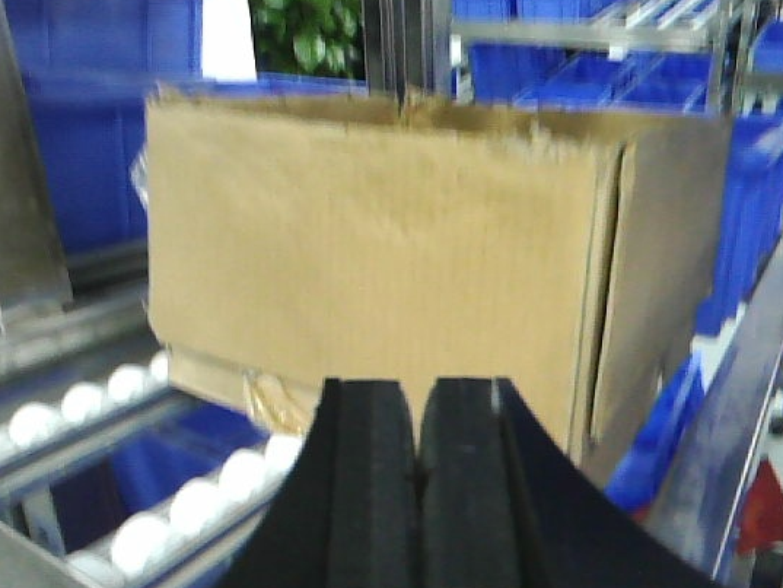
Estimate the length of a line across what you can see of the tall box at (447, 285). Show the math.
Actual size ≈ 39.2 cm
Edges: (150, 263), (697, 304)
Size in pixels = √((697 − 150)² + (304 − 263)²) = 549 px
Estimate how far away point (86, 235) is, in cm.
75.0
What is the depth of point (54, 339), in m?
0.574
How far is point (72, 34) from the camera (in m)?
0.863
